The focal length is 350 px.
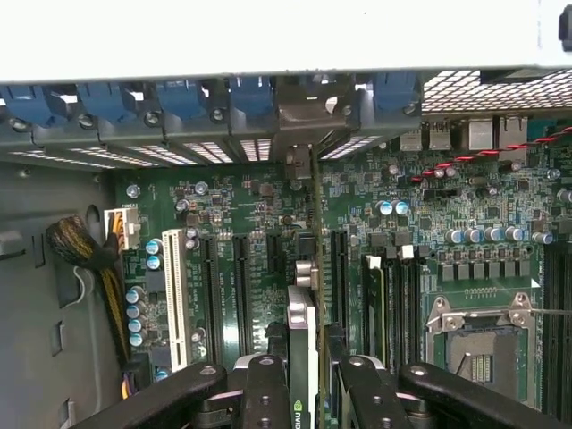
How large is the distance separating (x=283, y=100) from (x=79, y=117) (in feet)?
0.208

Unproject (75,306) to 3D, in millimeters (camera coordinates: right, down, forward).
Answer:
(-108, 45, 180)

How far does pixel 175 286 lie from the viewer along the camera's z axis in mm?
213

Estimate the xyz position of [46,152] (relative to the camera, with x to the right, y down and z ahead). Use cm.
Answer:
(-8.6, -2.4, 12.5)

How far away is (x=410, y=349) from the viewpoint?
23.4cm

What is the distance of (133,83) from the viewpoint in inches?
4.06

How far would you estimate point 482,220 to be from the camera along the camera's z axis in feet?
0.762

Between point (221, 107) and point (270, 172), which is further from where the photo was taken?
point (270, 172)

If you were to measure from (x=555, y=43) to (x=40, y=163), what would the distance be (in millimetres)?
175

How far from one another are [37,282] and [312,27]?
154 millimetres

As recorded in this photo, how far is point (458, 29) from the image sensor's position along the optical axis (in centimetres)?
7.2

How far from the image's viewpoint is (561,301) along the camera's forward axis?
23.7 cm

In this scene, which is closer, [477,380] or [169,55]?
[169,55]

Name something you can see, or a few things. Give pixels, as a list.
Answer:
- gpu (301, 333)

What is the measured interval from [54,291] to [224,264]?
0.307 ft

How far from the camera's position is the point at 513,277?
0.236 meters

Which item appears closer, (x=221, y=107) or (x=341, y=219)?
(x=221, y=107)

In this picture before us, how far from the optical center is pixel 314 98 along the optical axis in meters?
0.112
